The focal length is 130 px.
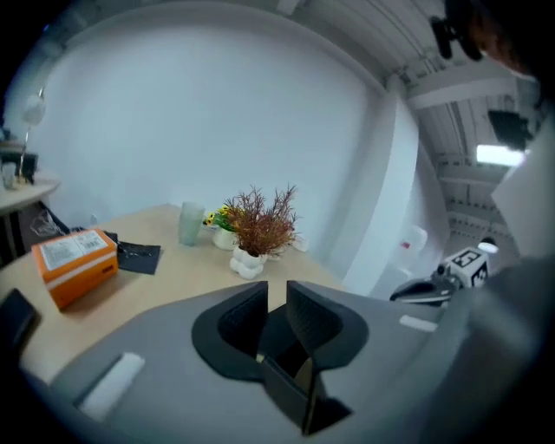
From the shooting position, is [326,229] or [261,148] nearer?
[261,148]

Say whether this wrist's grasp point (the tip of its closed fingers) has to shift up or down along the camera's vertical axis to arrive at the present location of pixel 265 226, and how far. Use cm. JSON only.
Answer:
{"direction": "up", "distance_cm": 3.8}

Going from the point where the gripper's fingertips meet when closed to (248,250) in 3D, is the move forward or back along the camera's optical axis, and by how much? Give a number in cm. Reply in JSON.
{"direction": "forward", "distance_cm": 25.3}

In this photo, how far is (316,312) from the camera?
7.4 centimetres

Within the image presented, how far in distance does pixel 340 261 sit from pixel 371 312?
3.623ft

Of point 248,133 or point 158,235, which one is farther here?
point 248,133

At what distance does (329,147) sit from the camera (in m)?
0.946

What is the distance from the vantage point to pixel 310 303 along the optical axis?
0.082 m

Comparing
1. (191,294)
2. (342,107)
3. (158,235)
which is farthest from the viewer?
(342,107)

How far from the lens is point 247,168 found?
815 millimetres

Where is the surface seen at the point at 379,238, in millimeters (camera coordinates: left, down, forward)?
(-818, 146, 901)

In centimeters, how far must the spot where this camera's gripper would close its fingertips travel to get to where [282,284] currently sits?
34.4

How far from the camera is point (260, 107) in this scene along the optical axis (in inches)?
29.25

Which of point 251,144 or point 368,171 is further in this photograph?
point 368,171

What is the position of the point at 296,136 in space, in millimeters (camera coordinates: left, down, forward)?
(-131, -618, 856)

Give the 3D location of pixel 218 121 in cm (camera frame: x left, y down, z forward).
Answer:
(39.2, -64.7, 69.0)

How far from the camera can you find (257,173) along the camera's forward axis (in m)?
0.840

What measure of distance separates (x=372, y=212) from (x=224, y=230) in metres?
1.019

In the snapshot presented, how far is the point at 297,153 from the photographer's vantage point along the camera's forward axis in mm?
887

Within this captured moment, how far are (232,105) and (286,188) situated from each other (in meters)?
0.701

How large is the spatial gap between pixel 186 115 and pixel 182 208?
75.1cm

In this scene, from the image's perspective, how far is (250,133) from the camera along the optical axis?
2.522ft

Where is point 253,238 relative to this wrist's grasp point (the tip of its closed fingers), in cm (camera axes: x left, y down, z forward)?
(7.2, -0.6, 22.6)

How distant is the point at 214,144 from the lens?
720mm

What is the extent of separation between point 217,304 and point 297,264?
23.05 inches

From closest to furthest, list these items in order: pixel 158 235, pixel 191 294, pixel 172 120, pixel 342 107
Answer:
pixel 191 294 < pixel 158 235 < pixel 172 120 < pixel 342 107

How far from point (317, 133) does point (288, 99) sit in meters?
0.353
